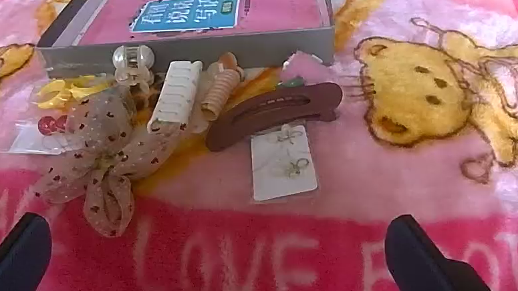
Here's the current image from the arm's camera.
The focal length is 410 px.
Q1. If you listed the objects in the order a Hebrew reader scans a line, which comes last, the white card located at (283, 171) or the speckled sheer bow?
A1. The speckled sheer bow.

Q2. If the speckled sheer bow were nudged slightly to the right in the image, would the gap between it and the white card located at (283, 171) in the photo shrink?
A2. Yes.

